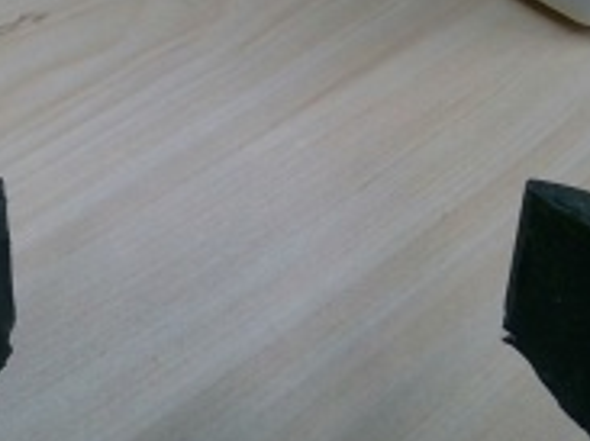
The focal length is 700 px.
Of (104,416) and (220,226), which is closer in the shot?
(104,416)

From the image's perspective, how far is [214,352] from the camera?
14.5 centimetres

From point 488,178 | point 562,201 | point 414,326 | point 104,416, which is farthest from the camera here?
point 488,178

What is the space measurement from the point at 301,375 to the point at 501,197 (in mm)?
68

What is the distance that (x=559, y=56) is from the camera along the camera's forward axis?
0.683ft

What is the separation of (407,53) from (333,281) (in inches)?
3.09

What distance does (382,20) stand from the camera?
0.208 metres

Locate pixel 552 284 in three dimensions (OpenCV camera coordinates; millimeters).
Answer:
(33, 8, 95)

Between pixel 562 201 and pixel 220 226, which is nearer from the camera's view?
pixel 562 201

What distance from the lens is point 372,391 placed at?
0.479 ft

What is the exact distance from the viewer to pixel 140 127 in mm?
175

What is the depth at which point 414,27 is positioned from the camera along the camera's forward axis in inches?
8.21

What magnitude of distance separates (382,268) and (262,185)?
0.034m

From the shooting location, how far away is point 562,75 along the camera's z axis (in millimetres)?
204

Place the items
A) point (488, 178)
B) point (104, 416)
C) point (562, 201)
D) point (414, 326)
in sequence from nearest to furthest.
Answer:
point (562, 201) < point (104, 416) < point (414, 326) < point (488, 178)

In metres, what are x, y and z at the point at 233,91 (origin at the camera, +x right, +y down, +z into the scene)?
(-0.017, -0.035, 0.186)

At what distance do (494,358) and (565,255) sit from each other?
0.215ft

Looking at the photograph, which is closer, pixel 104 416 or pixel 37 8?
pixel 104 416

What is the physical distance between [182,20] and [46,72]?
0.043 metres

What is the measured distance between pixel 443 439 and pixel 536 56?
0.384 feet

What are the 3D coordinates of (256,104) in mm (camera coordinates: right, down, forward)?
(-11, -31, 184)

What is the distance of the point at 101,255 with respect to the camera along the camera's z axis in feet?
0.504

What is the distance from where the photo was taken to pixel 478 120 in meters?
0.191
